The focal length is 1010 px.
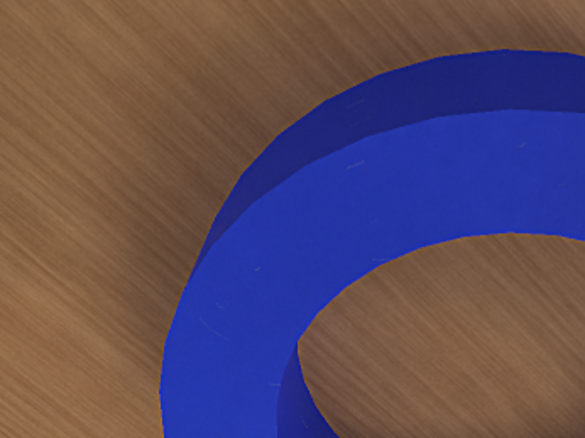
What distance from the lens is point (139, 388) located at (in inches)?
7.78

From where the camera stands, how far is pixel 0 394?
203mm

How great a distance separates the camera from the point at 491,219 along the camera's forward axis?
0.142m

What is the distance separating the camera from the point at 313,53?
6.30 inches

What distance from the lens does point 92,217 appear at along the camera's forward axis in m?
0.180

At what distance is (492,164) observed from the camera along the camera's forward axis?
0.138 m
